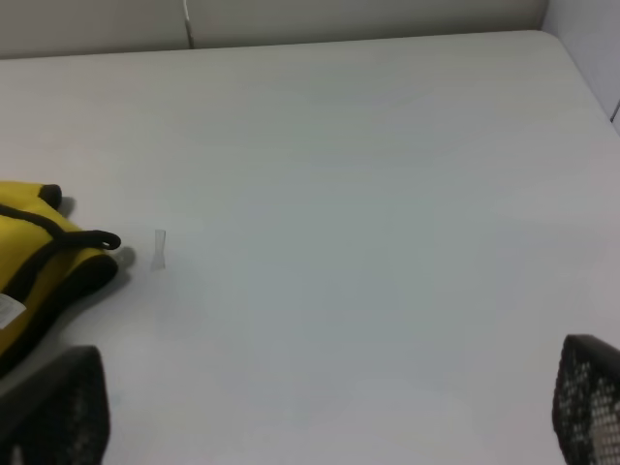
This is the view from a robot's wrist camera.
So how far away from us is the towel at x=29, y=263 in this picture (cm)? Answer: ~38.6 cm
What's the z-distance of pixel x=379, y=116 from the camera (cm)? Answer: ~58.6 cm
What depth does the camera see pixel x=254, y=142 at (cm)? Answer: ~55.9 cm
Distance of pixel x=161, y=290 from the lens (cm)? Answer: ~44.9 cm
